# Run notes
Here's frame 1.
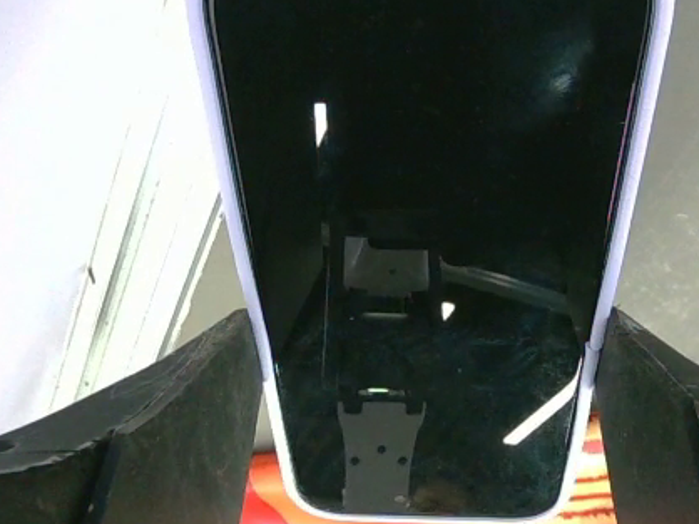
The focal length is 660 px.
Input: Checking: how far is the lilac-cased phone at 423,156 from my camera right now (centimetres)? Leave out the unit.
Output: 11.6
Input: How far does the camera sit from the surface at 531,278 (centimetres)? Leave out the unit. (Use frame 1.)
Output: 12.8
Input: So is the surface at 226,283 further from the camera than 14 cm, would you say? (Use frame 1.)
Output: Yep.
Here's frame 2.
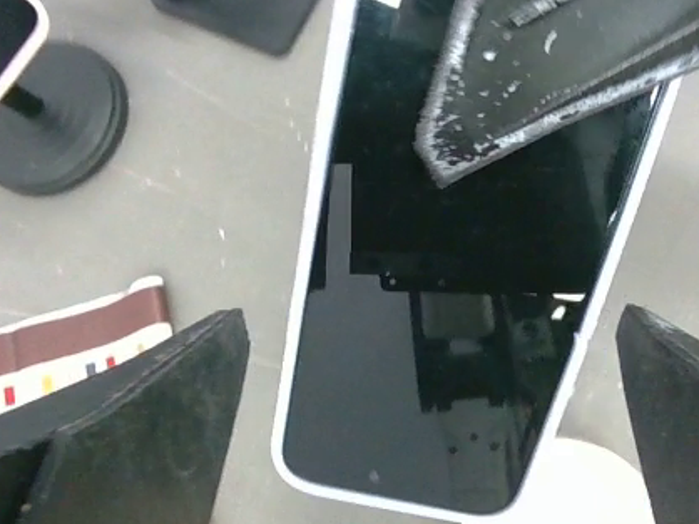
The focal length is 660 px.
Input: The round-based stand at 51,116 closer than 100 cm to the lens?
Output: Yep.
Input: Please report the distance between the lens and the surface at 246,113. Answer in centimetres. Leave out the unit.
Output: 45.1
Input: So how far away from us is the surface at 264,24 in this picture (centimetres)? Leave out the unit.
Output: 45.7
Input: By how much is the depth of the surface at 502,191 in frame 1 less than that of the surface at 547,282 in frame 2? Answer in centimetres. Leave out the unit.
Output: 3.7
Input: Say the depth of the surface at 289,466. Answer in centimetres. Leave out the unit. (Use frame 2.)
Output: 18.8
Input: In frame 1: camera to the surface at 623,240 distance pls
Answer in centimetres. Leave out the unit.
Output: 11.9
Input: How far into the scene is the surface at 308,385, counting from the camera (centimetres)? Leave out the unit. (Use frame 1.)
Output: 15.2
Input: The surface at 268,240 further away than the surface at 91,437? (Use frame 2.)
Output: Yep.
